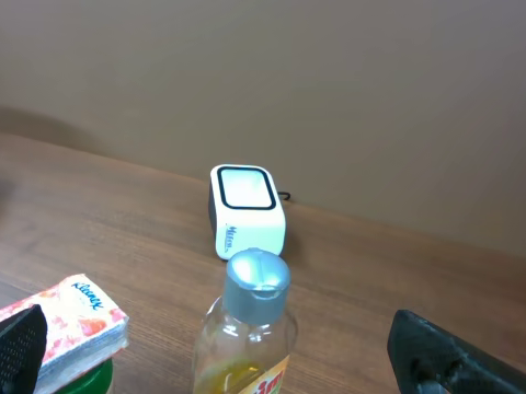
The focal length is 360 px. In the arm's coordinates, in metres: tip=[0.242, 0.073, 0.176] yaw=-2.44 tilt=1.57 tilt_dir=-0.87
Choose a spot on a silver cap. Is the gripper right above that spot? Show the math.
Silver cap: pixel (248, 317)
Going straight down, the gripper lands: below the picture
Gap right in the picture ~ 0.020 m
Gap up in the picture ~ 0.059 m
Picture right, in the arm's axes = (cos(yaw), sin(yaw)) = (cos(-2.44), sin(-2.44)) = (-0.764, -0.645)
Picture up, in the arm's axes = (-sin(yaw), cos(yaw)) = (0.645, -0.764)
Move = gap right * picture right + gap up * picture up = 0.020 * (-0.764, -0.645) + 0.059 * (0.645, -0.764) = (0.023, -0.058) m
Goal = tip + move = (0.242, 0.073) + (0.023, -0.058) = (0.265, 0.015) m
Distance to move = sqrt(0.023**2 + (-0.058)**2) = 0.062 m
Lined up (within 0.02 m)? 0.062 >= 0.02, so no
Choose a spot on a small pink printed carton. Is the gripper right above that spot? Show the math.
Small pink printed carton: pixel (58, 322)
Going straight down, the gripper lands: below the picture
Gap right in the picture ~ -0.079 m
Gap up in the picture ~ 0.075 m
Picture right, in the arm's axes = (cos(yaw), sin(yaw)) = (cos(-2.44), sin(-2.44)) = (-0.764, -0.645)
Picture up, in the arm's axes = (-sin(yaw), cos(yaw)) = (0.645, -0.764)
Move = gap right * picture right + gap up * picture up = -0.079 * (-0.764, -0.645) + 0.075 * (0.645, -0.764) = (0.109, -0.006) m
Goal = tip + move = (0.242, 0.073) + (0.109, -0.006) = (0.351, 0.067) m
Distance to move = sqrt(0.109**2 + (-0.006)**2) = 0.109 m
Lined up (within 0.02 m)? 0.109 >= 0.02, so no
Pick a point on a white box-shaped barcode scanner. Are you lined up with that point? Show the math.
White box-shaped barcode scanner: pixel (247, 210)
Going straight down, the gripper lands: below the picture
Gap right in the picture ~ 0.048 m
Gap up in the picture ~ 0.330 m
Picture right, in the arm's axes = (cos(yaw), sin(yaw)) = (cos(-2.44), sin(-2.44)) = (-0.764, -0.645)
Picture up, in the arm's axes = (-sin(yaw), cos(yaw)) = (0.645, -0.764)
Move = gap right * picture right + gap up * picture up = 0.048 * (-0.764, -0.645) + 0.330 * (0.645, -0.764) = (0.176, -0.283) m
Goal = tip + move = (0.242, 0.073) + (0.176, -0.283) = (0.418, -0.210) m
Distance to move = sqrt(0.176**2 + (-0.283)**2) = 0.333 m
Lined up (within 0.02 m)? 0.333 >= 0.02, so no
